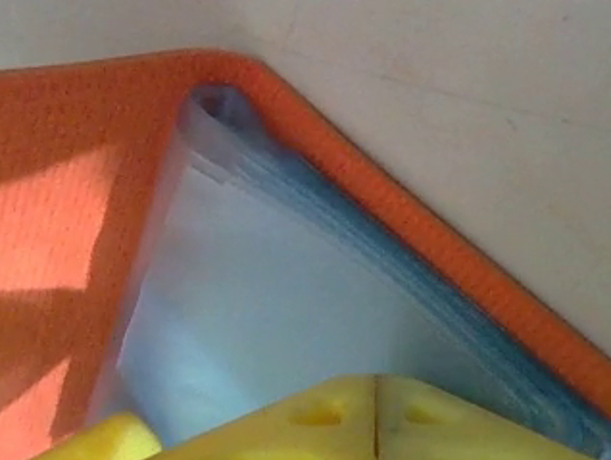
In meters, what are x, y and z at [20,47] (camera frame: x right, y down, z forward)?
(-0.054, -0.035, 0.145)

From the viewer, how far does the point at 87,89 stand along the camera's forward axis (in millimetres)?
96

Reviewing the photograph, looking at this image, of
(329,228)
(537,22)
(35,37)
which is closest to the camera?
(537,22)

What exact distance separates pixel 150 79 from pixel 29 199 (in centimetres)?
2.3

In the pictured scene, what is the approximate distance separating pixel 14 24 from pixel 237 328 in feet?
0.245

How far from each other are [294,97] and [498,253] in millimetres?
34

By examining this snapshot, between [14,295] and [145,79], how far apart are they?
1.61 inches

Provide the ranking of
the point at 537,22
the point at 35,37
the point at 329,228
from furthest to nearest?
the point at 35,37
the point at 329,228
the point at 537,22

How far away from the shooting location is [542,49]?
7.4 centimetres

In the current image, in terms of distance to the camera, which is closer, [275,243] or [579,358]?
[579,358]

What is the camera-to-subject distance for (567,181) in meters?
0.078

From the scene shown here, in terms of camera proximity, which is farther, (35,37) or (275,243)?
(35,37)

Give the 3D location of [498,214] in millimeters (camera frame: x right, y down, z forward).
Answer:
(22, -2, 85)

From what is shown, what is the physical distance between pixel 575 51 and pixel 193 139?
0.054 meters

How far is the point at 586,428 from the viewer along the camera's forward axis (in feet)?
0.275

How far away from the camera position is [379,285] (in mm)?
96

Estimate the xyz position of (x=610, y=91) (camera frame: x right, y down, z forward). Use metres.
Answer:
(0.030, -0.014, 0.071)

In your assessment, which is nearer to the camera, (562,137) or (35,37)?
(562,137)

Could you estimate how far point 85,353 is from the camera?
0.138m

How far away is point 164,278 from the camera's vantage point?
12.3cm

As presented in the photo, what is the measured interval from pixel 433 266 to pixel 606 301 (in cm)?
2.1

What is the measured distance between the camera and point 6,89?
90mm

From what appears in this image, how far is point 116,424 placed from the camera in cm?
12.3
